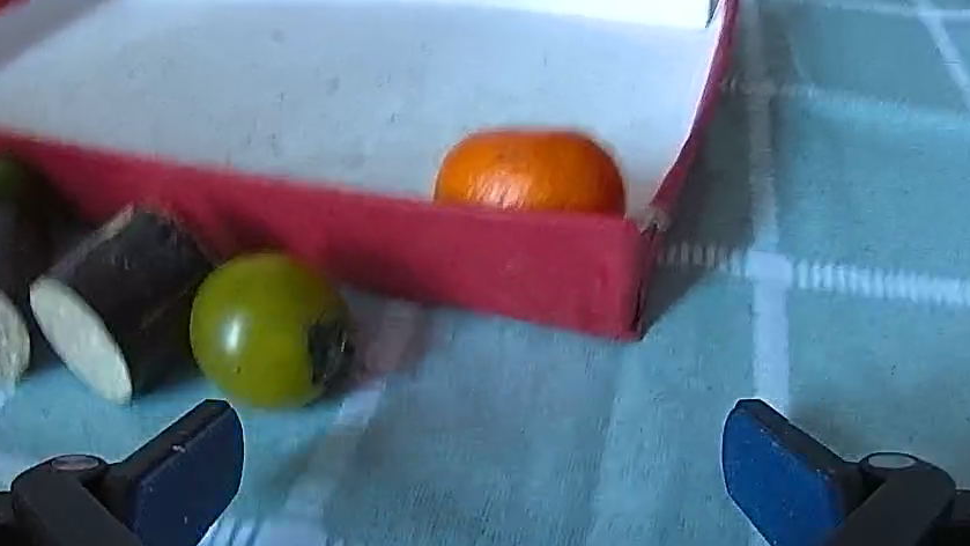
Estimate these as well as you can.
What gripper opening do I need for the dark green fruit at <271, 331> in centimetres?
Answer:
3.4
What depth would a depth sensor at the camera report for the dark green fruit at <271, 331> in centimetres?
Answer:
16.9
How far do you reckon the red box at <276, 85> is from the dark green fruit at <271, 331> in centimetres?
Answer:
15.9
